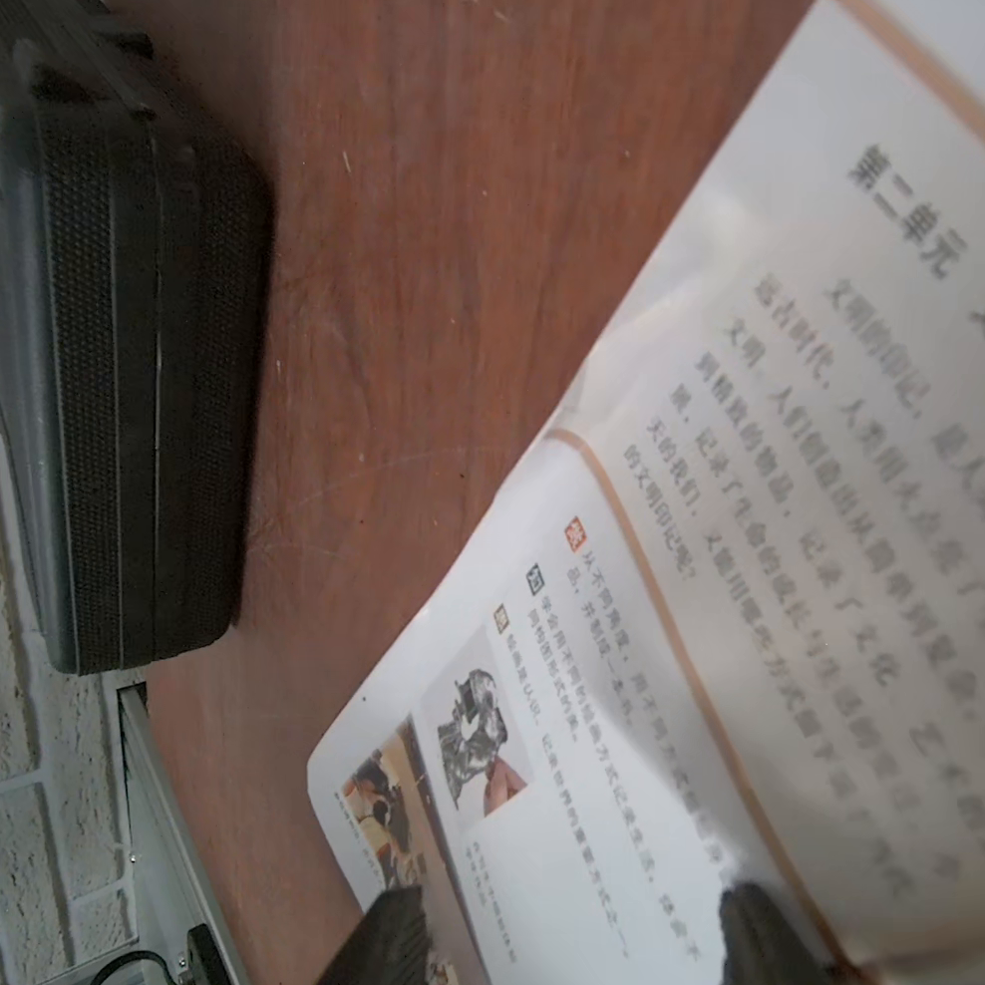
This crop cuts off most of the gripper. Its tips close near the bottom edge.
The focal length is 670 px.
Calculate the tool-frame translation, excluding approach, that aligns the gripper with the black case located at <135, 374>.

136 millimetres to the left, 42 millimetres up.

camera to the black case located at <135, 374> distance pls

201 millimetres.

